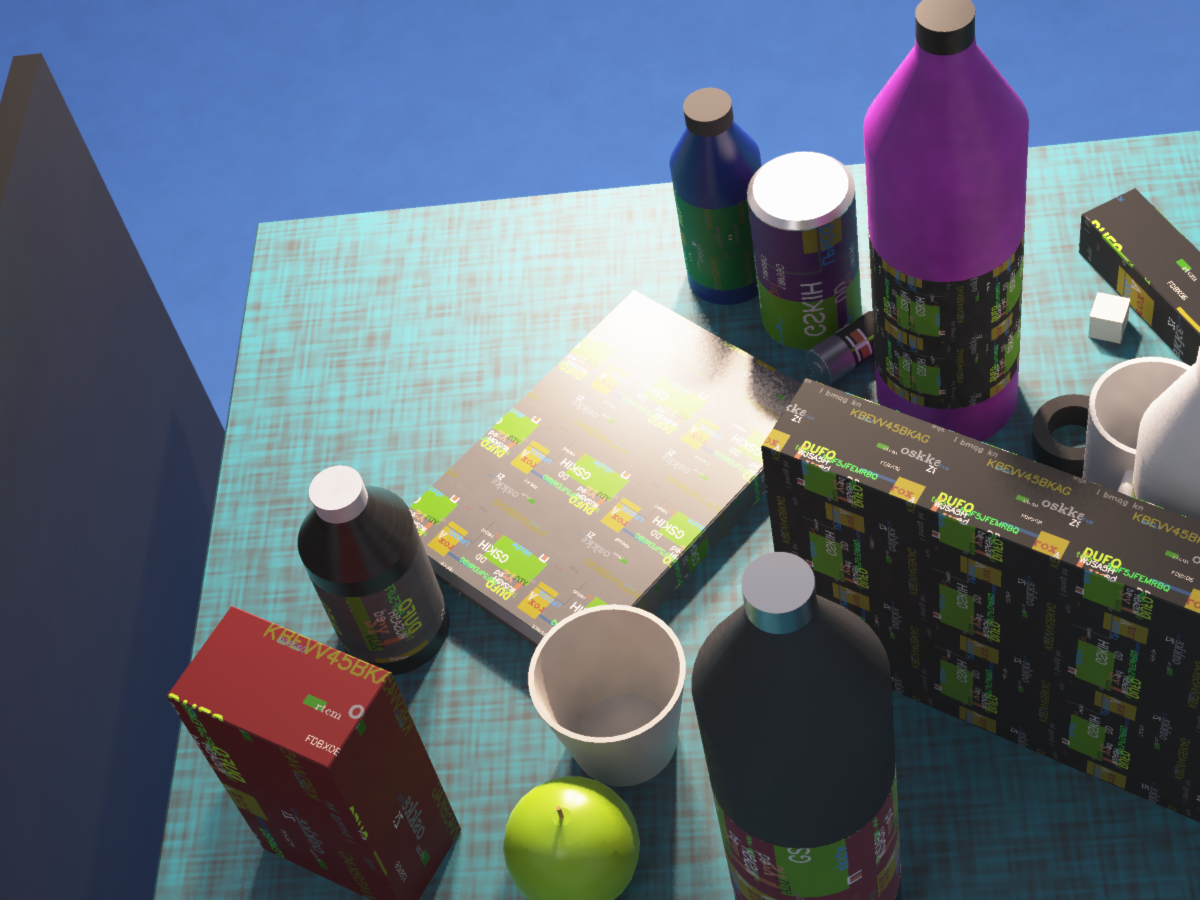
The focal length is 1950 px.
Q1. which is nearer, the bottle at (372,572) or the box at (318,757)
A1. the box

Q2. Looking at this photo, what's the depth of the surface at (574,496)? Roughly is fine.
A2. approximately 120 cm

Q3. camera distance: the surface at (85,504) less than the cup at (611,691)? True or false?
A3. false

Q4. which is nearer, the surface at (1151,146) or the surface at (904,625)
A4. the surface at (904,625)

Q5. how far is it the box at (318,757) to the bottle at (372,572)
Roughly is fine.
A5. approximately 17 cm

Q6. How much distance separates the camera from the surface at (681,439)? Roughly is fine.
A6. approximately 121 cm

